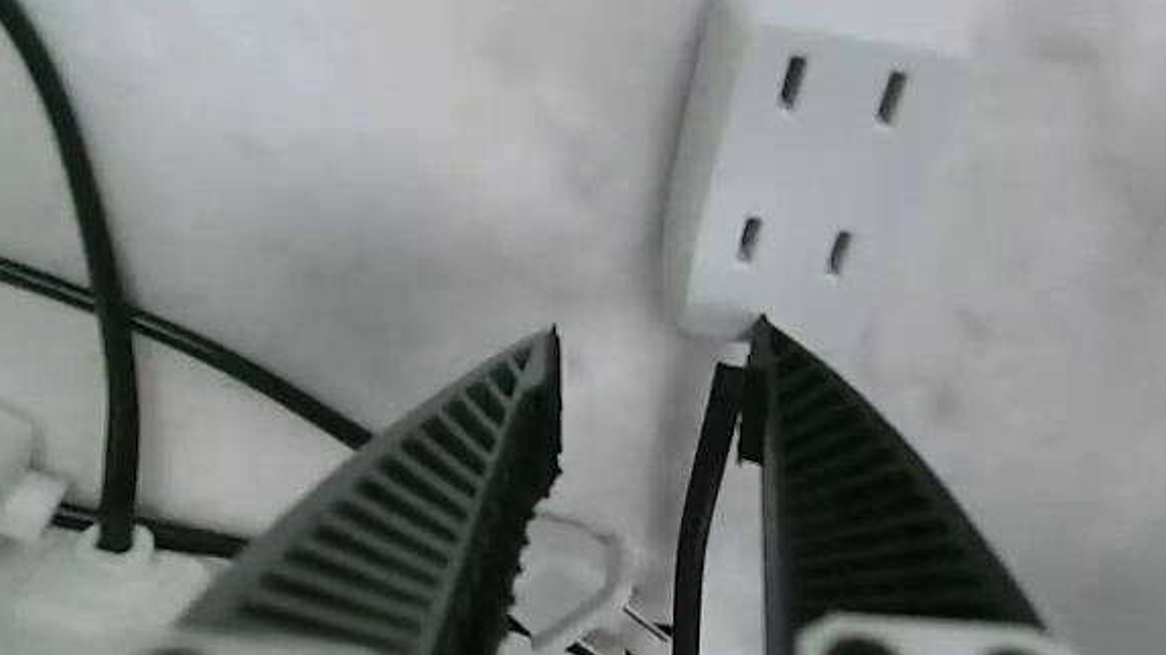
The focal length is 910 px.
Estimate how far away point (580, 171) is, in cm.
13.7
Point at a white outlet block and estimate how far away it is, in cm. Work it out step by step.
Position in the image: (826, 82)
Opposite edges: (683, 135), (919, 186)
Apparent size = √((919 − 683)² + (186 − 135)²) = 241 px
True size ≈ 3.4 cm
Distance from the camera = focal length × true size / apparent size = 910 × 3.4 / 241 = 12.8 cm
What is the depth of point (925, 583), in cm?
8.3
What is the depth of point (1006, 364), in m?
0.156
